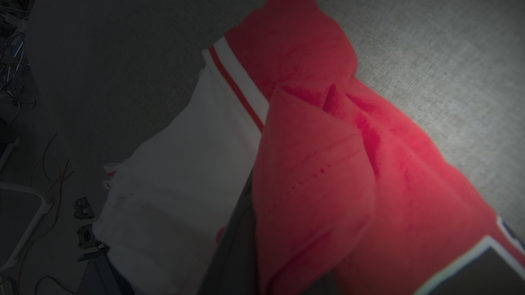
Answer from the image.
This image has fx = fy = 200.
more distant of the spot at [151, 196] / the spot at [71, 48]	the spot at [71, 48]
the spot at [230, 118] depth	0.115 m
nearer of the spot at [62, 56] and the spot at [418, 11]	the spot at [418, 11]
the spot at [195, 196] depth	0.121 m
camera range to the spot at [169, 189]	0.123 m
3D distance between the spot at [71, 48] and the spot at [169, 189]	0.230 m
